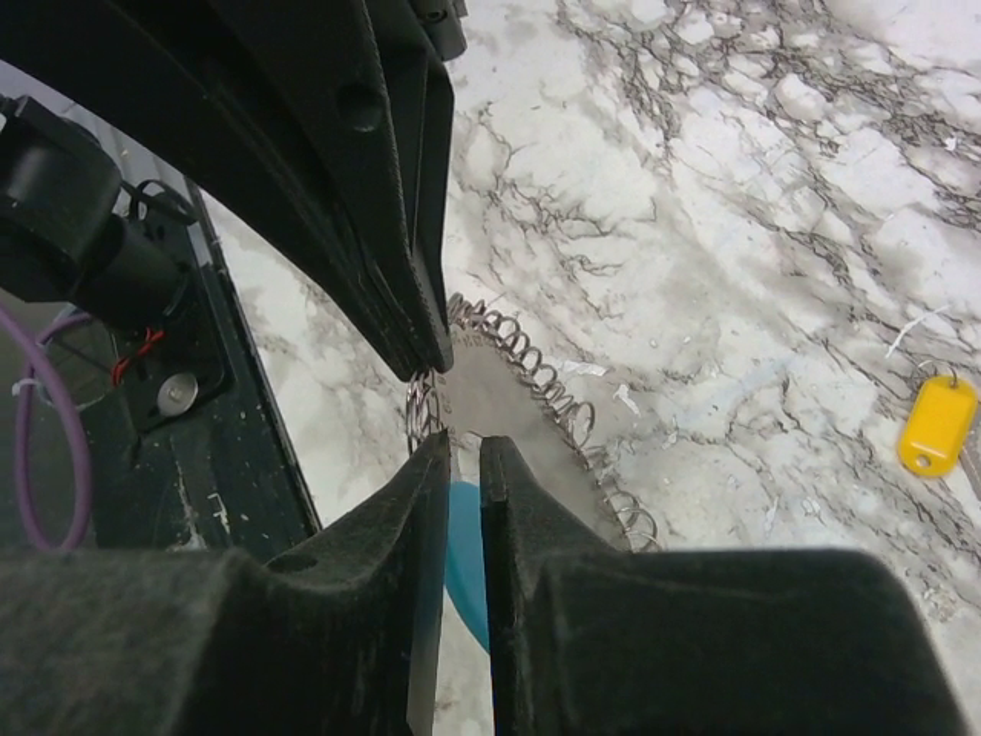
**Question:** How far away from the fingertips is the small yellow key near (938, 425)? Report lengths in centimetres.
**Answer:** 23.2cm

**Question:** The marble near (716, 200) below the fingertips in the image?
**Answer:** no

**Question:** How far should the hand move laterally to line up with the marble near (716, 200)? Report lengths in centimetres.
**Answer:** 13.8cm to the right

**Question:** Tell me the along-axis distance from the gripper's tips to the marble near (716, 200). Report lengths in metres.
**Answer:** 0.211m

